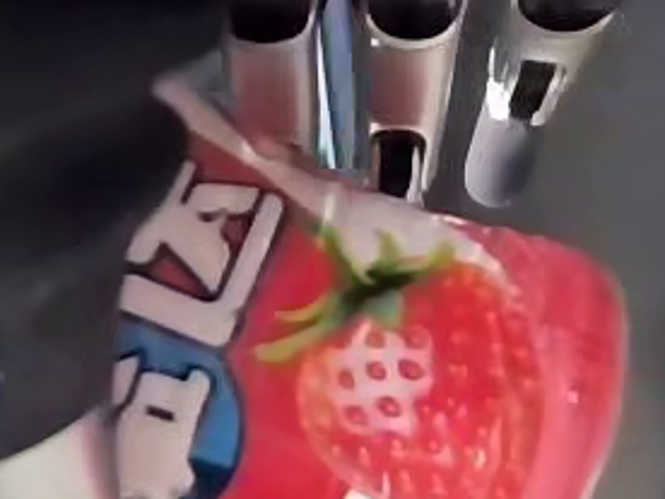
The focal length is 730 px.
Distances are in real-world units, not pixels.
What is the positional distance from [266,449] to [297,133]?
0.247 feet

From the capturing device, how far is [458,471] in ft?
0.289

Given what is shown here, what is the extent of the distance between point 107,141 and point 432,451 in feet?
0.179

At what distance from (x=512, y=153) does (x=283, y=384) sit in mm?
86

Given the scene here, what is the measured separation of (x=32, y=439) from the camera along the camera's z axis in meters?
0.065

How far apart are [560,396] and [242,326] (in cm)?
4.1

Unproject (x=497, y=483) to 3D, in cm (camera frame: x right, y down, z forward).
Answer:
(2.0, 2.9, 8.8)

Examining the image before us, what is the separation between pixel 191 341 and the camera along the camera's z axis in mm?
87

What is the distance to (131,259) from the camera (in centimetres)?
8.6

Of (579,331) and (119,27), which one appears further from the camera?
(579,331)

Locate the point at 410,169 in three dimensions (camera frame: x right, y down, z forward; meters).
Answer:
(0.017, -0.017, 0.159)

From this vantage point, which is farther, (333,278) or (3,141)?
(333,278)

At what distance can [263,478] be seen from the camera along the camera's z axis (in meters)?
0.086

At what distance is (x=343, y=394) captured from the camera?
0.089 m

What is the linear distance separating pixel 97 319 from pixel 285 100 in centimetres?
8.1

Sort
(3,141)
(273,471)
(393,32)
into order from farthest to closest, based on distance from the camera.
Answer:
(393,32) → (273,471) → (3,141)

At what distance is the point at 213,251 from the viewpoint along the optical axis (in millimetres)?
90

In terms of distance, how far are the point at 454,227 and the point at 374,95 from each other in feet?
0.162

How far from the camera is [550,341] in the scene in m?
0.093

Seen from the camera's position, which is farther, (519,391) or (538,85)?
(538,85)

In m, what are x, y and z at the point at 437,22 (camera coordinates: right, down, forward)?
(0.017, -0.037, 0.123)

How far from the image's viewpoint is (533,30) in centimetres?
11.7

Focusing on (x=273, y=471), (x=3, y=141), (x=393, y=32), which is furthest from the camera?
(x=393, y=32)
